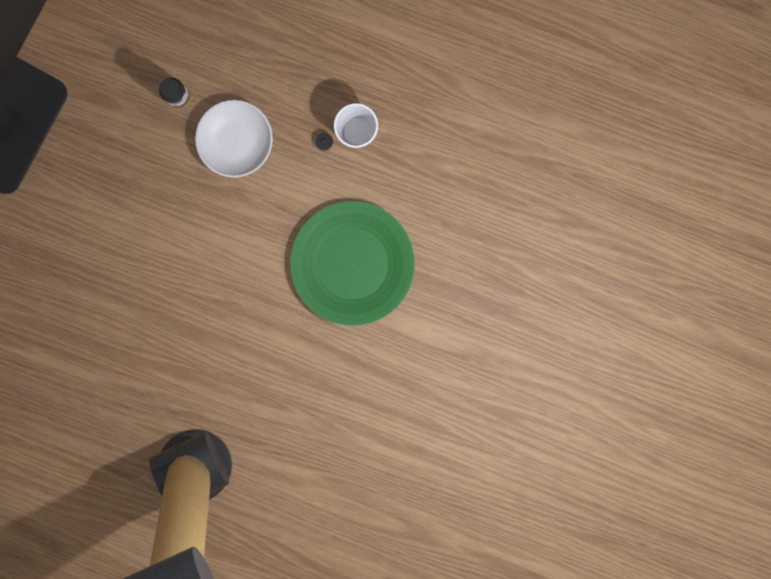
point-to-point distance the bowl near (234, 138)–the gear near (324, 137)	0.5 ft
distance from camera to the bowl near (234, 138)	9.3 ft
distance camera to the plate near (352, 263)	9.3 ft
the gear near (324, 137) distance to camera	9.2 ft
